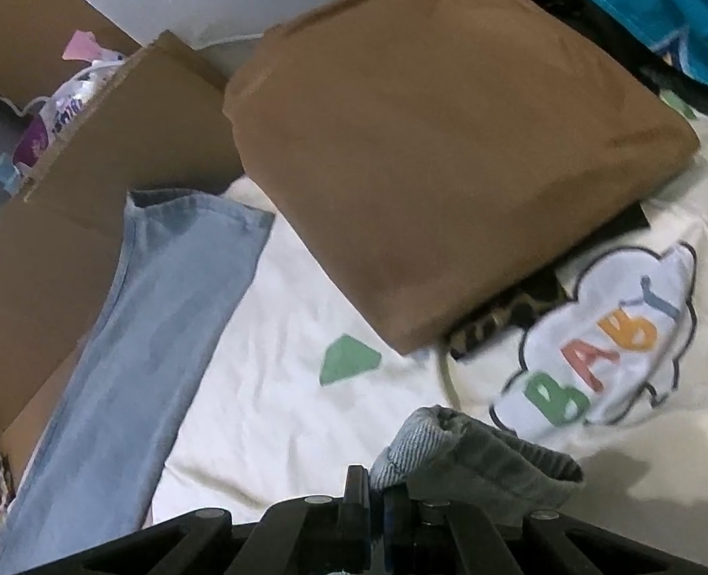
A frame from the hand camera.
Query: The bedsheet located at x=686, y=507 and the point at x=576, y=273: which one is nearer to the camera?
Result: The bedsheet located at x=686, y=507.
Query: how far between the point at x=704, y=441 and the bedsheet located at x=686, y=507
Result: 1.7 in.
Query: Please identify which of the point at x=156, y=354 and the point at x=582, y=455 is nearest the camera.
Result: The point at x=582, y=455.
